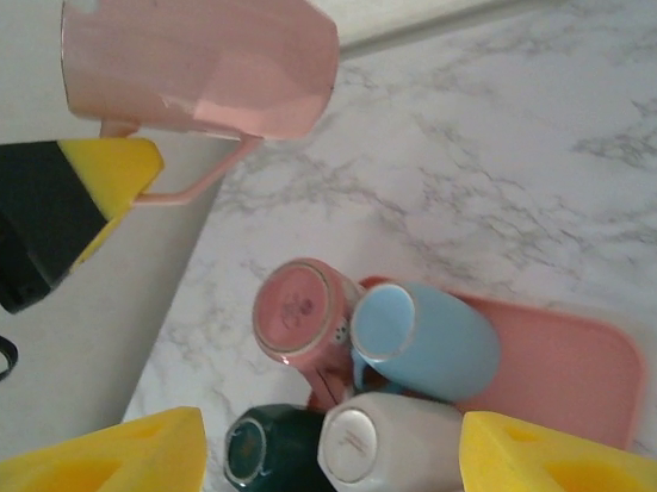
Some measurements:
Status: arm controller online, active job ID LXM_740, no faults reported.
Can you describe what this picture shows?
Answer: Pink, light blue, white and dark green mugs lie grouped by a pink tray on a pale tabletop, while a yellow-tipped black gripper holds another pink vessel by its handle.
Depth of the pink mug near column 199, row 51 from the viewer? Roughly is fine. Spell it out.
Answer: nineteen centimetres
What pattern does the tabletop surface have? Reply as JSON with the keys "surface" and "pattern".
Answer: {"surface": "tabletop", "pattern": "grey marble-like veins on white"}
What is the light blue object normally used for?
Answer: It is normally used for drinking hot drinks such as tea or coffee.
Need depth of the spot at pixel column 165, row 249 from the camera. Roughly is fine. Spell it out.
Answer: seventy-eight centimetres
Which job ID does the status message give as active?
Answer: The active job ID is LXM_740.
